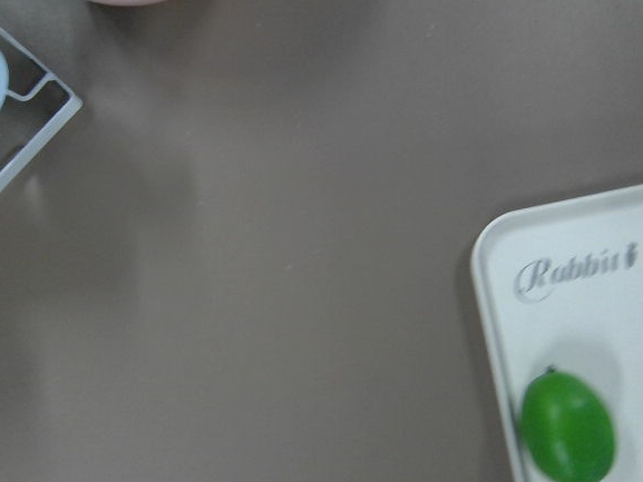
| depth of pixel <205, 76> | 382mm |
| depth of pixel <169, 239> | 369mm |
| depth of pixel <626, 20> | 386mm |
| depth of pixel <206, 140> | 377mm |
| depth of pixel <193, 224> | 370mm |
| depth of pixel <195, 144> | 377mm |
